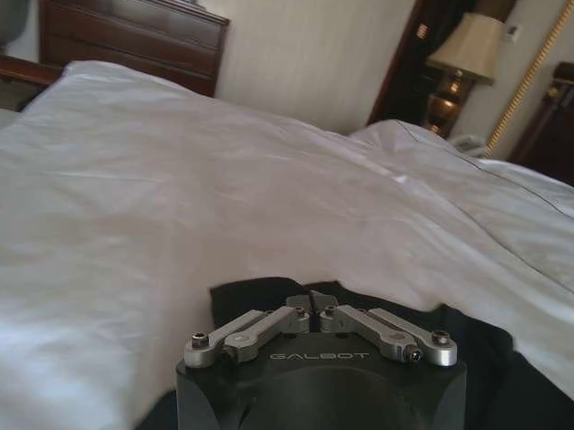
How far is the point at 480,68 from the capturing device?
206.6 centimetres

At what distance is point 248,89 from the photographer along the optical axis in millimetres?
3194

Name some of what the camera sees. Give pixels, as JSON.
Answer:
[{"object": "black T-shirt", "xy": [269, 295]}]

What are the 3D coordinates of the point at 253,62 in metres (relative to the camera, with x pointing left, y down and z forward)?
(0.289, -1.307, 3.101)

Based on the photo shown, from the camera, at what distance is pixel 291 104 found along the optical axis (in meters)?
3.35

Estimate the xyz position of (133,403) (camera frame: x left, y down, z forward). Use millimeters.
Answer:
(114, 141, 266)

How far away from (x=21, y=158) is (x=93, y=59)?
7.457 ft

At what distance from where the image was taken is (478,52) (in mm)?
2051

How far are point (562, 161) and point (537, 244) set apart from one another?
1.27m

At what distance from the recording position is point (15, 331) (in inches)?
11.25

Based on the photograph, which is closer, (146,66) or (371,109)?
(146,66)

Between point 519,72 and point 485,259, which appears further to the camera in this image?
point 519,72

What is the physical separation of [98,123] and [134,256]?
1.543 ft

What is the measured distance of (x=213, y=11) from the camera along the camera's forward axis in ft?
9.35

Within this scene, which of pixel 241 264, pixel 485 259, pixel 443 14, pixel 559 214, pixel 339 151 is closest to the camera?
pixel 241 264

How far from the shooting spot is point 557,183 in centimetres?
161.6

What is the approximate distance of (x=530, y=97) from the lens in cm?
199.6

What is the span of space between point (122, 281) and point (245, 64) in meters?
3.06
